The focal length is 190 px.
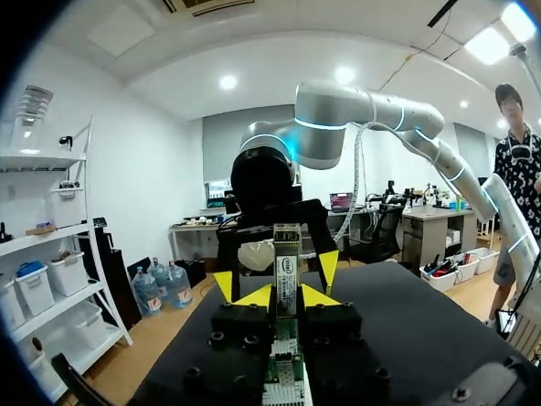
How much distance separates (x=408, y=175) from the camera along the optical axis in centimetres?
267.7

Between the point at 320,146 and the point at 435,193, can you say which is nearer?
the point at 320,146

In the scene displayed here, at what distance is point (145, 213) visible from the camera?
2048 mm

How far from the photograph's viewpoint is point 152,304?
4.669 feet

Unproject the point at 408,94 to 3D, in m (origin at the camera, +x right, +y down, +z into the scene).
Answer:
(2.124, -1.772, 2.090)

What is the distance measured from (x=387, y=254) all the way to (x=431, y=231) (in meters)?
0.551

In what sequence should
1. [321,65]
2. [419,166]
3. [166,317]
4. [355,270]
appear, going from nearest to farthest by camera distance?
[355,270], [166,317], [321,65], [419,166]

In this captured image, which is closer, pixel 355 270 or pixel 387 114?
pixel 387 114

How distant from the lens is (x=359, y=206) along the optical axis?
9.025ft

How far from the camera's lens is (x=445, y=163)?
408 millimetres

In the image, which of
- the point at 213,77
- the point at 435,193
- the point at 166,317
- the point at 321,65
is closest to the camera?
the point at 166,317

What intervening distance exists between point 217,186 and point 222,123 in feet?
3.745

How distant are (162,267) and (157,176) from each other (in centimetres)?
123.9

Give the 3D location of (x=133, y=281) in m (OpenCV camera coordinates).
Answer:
(-1.364, 0.732, 1.423)

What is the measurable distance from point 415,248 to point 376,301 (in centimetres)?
167.5

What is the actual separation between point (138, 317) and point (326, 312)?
2044 millimetres

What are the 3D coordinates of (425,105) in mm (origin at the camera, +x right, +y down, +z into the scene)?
(408, -275, 343)

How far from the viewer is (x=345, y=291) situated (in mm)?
484

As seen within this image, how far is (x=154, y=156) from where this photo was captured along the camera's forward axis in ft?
7.427

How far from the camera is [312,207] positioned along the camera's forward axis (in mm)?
220

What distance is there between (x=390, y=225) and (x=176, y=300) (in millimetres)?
2317

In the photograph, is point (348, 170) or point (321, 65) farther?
point (348, 170)

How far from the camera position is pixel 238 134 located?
3182mm
